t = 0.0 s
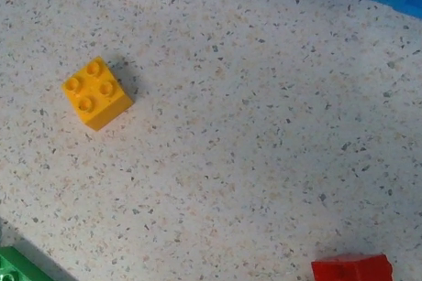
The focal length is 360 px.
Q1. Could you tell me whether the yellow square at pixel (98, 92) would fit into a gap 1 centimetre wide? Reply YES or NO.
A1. NO

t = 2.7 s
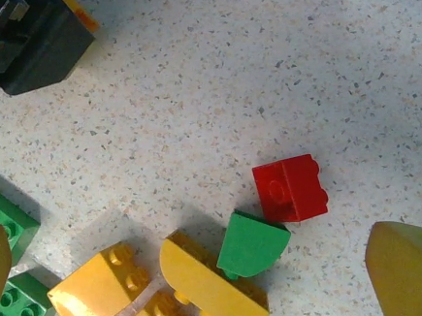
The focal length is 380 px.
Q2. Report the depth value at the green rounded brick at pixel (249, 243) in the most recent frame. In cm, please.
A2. Along the camera's viewing axis, the green rounded brick at pixel (249, 243) in the most recent frame is 19.4 centimetres out.

